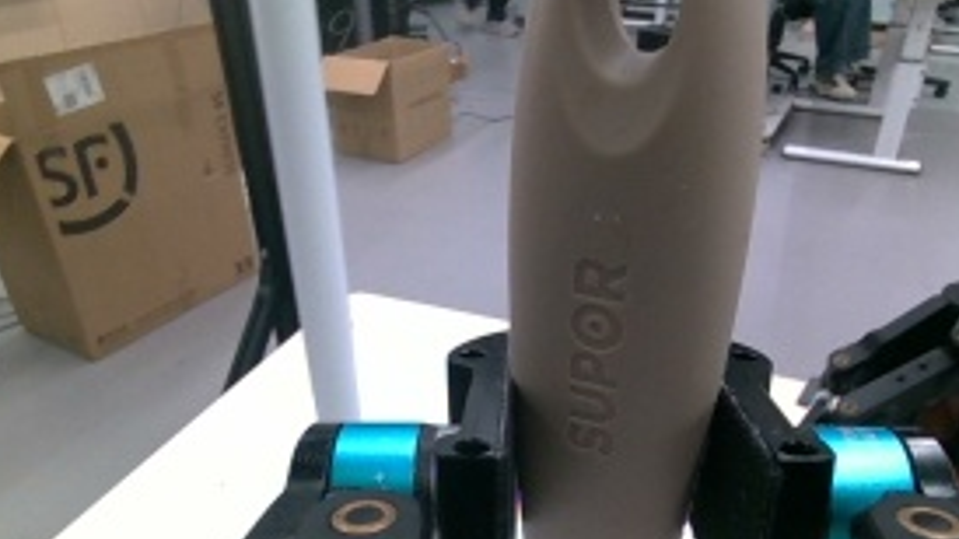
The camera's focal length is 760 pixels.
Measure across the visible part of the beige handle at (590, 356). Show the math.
Physical size ~ 2.6 cm
Edges: (511, 351), (724, 365)
Size in the image = sqrt((724 - 511)**2 + (365 - 351)**2) = 213 px
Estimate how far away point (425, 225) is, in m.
2.369
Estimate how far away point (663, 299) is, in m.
0.081
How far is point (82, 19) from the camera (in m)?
2.594
